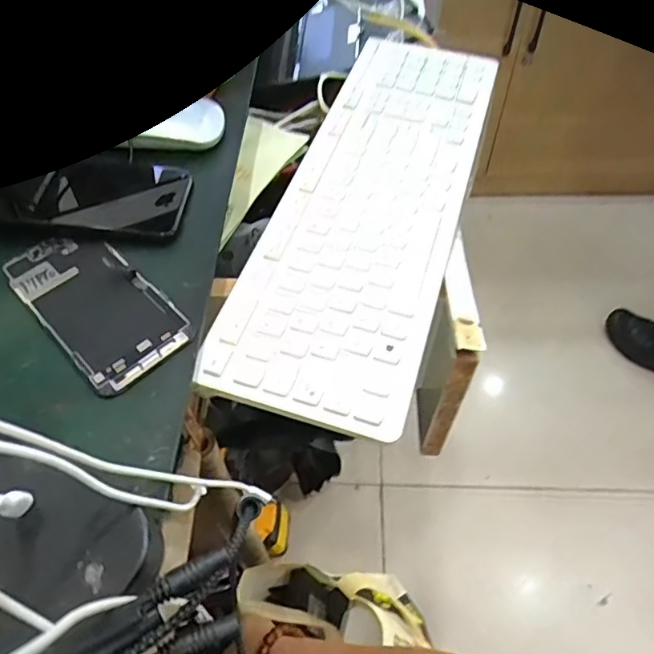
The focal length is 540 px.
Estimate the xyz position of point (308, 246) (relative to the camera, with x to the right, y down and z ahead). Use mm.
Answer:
(-13, -59, 392)

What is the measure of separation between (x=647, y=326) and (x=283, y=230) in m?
1.117

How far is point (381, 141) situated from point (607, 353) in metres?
1.112

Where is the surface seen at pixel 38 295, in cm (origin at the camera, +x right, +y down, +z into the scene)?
(-19.0, -2.1, 35.5)

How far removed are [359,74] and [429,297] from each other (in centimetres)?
27.1

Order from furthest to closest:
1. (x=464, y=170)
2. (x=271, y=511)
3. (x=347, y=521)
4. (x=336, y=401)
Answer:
(x=347, y=521) > (x=271, y=511) > (x=464, y=170) > (x=336, y=401)

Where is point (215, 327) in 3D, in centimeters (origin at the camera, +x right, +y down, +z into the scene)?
(-7.2, 0.0, 34.8)

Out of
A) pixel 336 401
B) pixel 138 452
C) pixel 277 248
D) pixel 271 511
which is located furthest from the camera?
pixel 271 511

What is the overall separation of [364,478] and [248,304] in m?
0.790

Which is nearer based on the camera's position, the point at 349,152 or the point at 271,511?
the point at 349,152

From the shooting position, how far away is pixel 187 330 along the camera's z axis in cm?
33.0

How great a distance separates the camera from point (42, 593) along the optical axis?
226 mm

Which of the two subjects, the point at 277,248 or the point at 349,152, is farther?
the point at 349,152

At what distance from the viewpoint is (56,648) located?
196 millimetres

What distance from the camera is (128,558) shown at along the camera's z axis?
0.776ft

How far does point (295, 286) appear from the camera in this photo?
36.7 centimetres

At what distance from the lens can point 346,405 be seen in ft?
1.045

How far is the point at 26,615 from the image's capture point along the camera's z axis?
0.677 ft

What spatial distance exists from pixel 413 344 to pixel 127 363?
176 mm

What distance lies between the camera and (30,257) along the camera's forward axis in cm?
37.2

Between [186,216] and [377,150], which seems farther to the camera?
[377,150]

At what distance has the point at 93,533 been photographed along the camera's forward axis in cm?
24.2

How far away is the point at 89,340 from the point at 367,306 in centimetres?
17.8
